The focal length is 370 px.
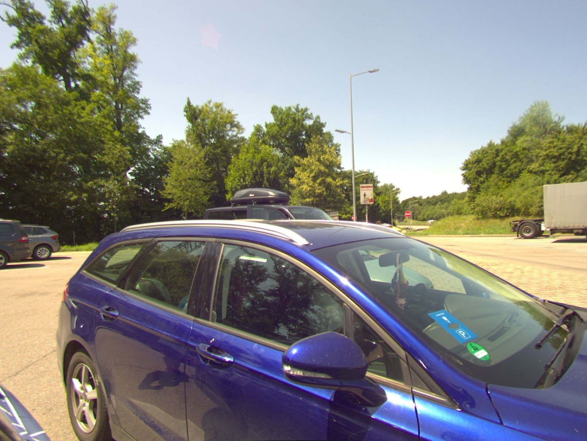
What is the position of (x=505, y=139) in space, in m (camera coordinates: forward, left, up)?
(58.09, -33.99, 12.56)

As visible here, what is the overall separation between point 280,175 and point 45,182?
763 inches

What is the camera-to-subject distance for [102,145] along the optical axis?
1232 inches

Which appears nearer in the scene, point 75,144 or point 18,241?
point 18,241

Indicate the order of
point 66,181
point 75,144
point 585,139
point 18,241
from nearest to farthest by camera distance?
point 18,241, point 66,181, point 75,144, point 585,139

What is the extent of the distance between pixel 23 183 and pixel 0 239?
1436 cm

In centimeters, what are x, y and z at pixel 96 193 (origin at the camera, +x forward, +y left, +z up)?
(2912, 1557, 206)

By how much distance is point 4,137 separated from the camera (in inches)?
929

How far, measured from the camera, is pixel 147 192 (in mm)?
42167

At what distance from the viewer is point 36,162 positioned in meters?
25.0

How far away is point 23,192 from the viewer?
23841 mm

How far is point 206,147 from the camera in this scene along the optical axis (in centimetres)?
4625

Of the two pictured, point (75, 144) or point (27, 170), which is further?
point (75, 144)

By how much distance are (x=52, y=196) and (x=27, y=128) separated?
655 centimetres

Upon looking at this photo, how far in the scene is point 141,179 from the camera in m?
37.5

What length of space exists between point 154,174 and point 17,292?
31.4m

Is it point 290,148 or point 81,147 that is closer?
point 81,147

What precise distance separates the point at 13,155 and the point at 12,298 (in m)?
25.0

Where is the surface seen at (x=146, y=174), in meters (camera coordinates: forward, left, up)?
(38.44, 15.35, 4.66)

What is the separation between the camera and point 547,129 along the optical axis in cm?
4103

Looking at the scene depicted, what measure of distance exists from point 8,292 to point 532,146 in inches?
2040

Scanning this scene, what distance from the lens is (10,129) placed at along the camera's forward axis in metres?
24.9

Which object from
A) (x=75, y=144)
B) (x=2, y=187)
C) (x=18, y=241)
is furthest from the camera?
(x=75, y=144)
